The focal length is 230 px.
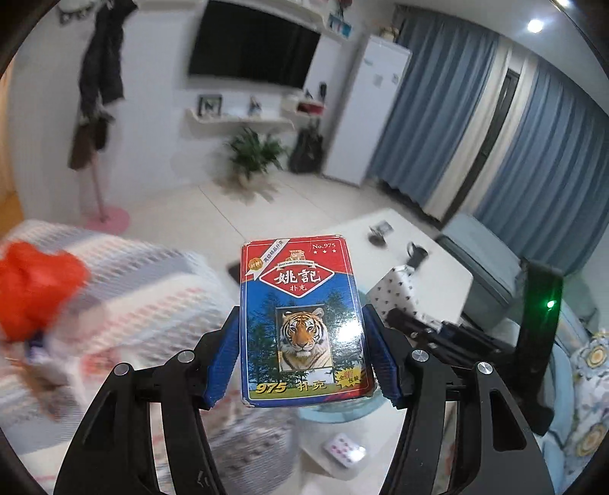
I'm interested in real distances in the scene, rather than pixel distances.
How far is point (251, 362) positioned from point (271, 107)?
2.151 meters

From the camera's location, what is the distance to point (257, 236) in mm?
1502

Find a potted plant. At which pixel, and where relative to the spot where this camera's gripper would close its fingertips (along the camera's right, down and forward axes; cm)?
[253,152], offset (-37.8, -77.7, 147.9)

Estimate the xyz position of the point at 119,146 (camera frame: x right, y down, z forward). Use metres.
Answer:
(-1.252, -0.720, 1.085)

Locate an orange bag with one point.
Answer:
(34, 286)

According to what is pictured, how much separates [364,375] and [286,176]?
2.383m

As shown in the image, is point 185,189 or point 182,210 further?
point 185,189

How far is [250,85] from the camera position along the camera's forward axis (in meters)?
1.488

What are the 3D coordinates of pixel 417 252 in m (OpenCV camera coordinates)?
(0.486, -0.001, 0.927)

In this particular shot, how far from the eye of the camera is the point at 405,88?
1.927m

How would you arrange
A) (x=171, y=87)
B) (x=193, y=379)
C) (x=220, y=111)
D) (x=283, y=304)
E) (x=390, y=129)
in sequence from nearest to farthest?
1. (x=193, y=379)
2. (x=283, y=304)
3. (x=171, y=87)
4. (x=220, y=111)
5. (x=390, y=129)

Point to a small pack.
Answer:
[345,453]

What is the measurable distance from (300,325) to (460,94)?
8.877ft

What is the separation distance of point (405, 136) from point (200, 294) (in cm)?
266.2

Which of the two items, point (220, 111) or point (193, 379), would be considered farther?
point (220, 111)

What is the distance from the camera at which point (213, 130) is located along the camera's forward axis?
1557mm

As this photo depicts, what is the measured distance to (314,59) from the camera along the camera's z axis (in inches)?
64.91

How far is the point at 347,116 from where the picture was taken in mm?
2039

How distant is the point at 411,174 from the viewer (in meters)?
2.281

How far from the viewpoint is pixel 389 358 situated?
0.255ft

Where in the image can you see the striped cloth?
(126, 289)

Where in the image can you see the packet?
(396, 293)
